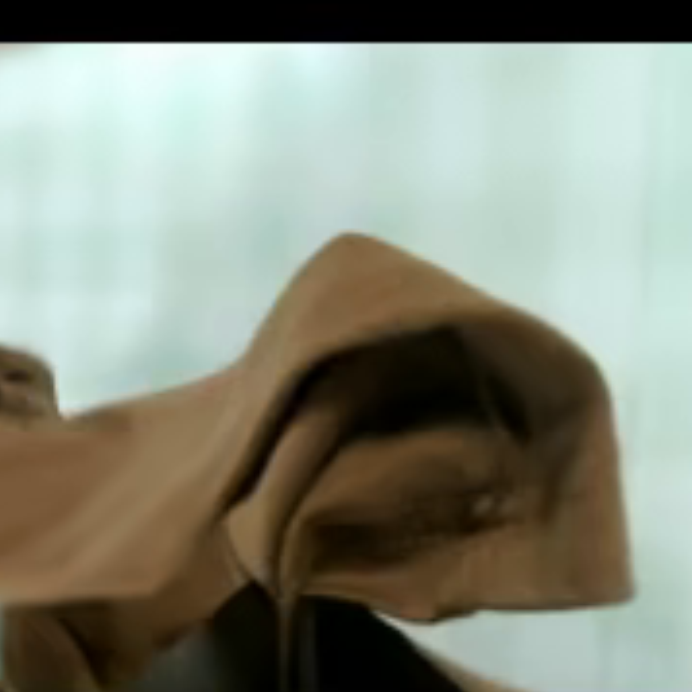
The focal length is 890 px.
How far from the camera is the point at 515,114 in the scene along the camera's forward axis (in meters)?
0.43

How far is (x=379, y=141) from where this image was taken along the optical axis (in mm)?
476

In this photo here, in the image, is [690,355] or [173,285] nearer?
[690,355]

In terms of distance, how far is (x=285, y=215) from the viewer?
0.51 metres

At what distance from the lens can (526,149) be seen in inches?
16.66

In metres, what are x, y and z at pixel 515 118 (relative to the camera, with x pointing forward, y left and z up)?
(0.427, -0.077, 0.104)

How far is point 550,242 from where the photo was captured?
0.42 metres

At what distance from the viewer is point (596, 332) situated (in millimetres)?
410

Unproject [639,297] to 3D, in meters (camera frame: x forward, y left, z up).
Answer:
(0.399, -0.127, 0.020)

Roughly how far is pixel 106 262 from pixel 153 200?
0.06m

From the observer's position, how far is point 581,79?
0.41m

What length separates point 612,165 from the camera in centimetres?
40.2

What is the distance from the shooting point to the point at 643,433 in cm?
40.3

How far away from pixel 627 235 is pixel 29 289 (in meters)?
0.42

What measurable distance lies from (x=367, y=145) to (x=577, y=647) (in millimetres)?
273

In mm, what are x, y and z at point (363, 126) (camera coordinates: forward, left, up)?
(484, -9, 116)

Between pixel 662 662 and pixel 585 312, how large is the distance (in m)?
0.16

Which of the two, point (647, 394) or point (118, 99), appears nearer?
point (647, 394)

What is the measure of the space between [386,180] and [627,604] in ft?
0.78

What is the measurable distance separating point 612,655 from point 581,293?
16.7 centimetres
